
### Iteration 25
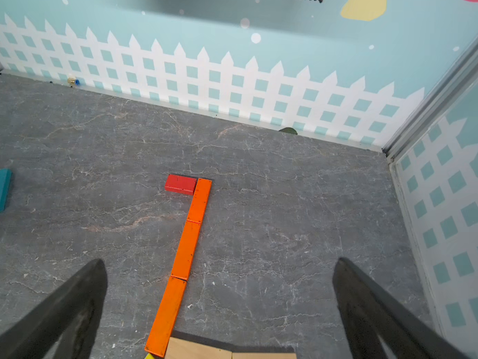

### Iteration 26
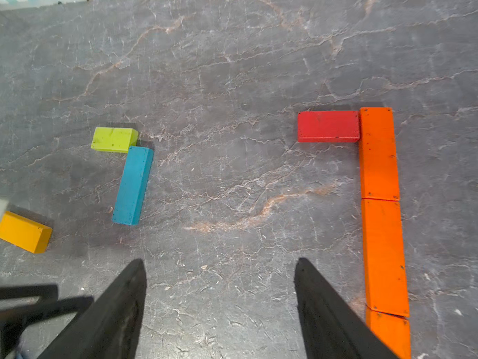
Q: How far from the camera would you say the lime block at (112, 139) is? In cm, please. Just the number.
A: 31.2
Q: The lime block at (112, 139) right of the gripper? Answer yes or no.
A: No
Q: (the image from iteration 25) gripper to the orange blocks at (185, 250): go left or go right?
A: left
